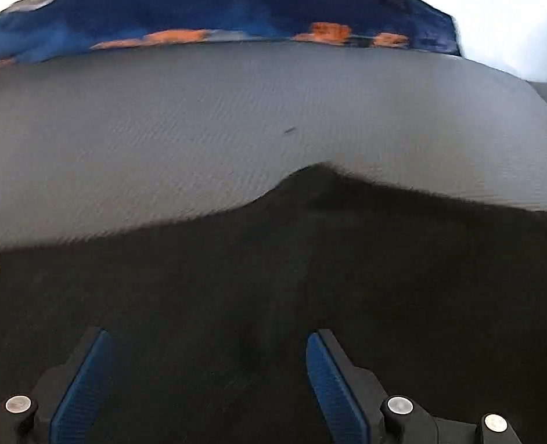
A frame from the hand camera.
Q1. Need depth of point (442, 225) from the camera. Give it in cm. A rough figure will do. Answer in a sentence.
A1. In this image, the depth of point (442, 225) is roughly 20cm.

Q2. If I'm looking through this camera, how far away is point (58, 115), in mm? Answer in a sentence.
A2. Point (58, 115) lies at roughly 268mm from the camera.

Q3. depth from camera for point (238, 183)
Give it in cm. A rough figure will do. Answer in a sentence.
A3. Seen from the camera, point (238, 183) lies at a depth of 23cm.

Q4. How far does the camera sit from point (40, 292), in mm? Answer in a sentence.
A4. Along the camera's viewing axis, point (40, 292) is 156mm out.

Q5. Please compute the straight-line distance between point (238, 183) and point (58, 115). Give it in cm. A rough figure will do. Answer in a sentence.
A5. Measured in 3D, the distance from point (238, 183) to point (58, 115) is 18cm.

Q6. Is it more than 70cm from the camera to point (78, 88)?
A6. Nope

